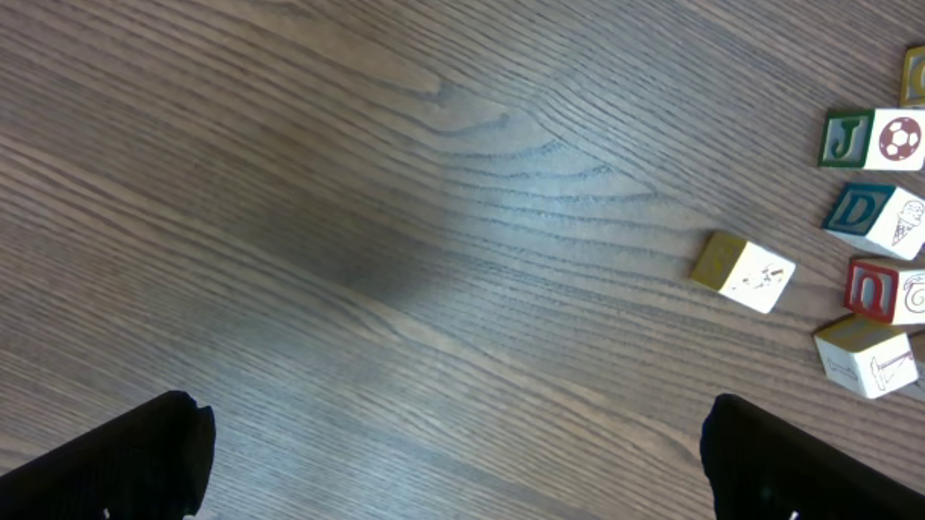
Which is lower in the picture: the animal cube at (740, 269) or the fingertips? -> In the picture, the fingertips appear lower than the animal cube at (740, 269).
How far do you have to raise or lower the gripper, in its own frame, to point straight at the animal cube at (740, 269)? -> The up/down move of the end effector in its own frame that lines it up with the animal cube at (740, 269) is 4.9 cm down.
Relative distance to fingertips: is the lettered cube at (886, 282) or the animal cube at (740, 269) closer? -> The animal cube is closer.
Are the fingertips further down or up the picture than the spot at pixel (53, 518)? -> In the picture, the fingertips appear further up.
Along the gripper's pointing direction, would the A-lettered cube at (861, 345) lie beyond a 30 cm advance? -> no
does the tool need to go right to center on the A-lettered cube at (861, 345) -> yes
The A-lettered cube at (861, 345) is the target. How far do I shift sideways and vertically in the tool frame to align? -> Shift 23.1 cm to the right and 9.4 cm down.
